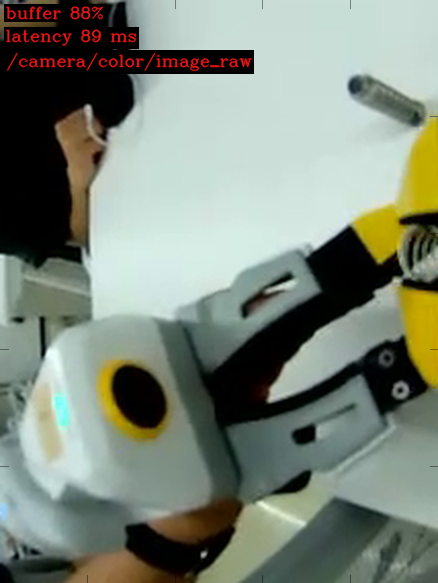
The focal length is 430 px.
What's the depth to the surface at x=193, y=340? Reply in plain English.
I'd estimate 172 millimetres.
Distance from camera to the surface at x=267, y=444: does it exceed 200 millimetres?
no
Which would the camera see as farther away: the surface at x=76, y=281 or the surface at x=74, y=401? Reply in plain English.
The surface at x=76, y=281 is the farther one.
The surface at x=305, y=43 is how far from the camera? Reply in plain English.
Its depth is about 278 millimetres.
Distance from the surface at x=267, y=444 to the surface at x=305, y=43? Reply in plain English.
I get 276 millimetres.
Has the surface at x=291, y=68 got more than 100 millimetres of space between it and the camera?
yes
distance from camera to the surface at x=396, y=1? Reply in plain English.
Maybe 209 millimetres.
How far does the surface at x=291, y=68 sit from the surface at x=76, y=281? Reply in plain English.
It comes to 1789 millimetres.
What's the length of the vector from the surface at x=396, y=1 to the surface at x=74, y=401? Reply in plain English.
They're about 278 millimetres apart.
